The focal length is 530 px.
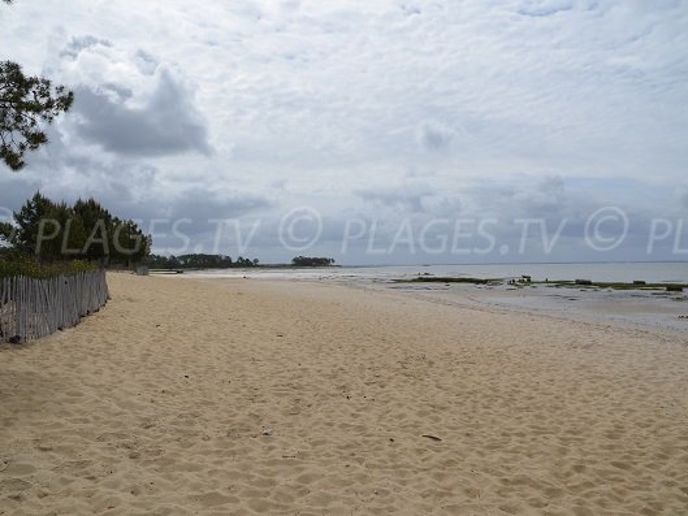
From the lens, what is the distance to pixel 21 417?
653cm

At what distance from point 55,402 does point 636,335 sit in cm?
1703

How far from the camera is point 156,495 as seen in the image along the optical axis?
195 inches

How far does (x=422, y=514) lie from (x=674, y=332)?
18.3 meters

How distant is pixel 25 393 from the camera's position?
24.0 feet

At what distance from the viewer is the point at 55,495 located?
15.7 ft

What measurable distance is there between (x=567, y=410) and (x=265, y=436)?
15.6 feet

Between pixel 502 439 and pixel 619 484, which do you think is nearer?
pixel 619 484

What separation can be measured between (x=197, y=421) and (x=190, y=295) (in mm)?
17905

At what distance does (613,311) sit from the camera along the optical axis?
28329mm

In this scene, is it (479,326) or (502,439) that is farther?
(479,326)

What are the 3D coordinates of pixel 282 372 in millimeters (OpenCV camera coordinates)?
(-1178, 2207, 10292)

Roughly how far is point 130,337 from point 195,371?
2.96 meters

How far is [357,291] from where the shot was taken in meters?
40.1

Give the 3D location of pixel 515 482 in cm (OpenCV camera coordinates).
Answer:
(180, 236, 563)

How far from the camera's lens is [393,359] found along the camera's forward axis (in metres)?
12.0

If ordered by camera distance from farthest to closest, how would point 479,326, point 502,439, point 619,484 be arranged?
point 479,326
point 502,439
point 619,484

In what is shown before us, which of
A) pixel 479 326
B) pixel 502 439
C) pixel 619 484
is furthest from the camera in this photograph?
pixel 479 326

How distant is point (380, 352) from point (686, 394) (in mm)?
6113

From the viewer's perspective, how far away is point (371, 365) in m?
11.3

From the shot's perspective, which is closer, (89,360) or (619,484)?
(619,484)

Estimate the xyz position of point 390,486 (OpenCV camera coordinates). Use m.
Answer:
(0.48, 2.33, 5.44)

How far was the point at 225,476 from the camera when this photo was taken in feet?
18.1
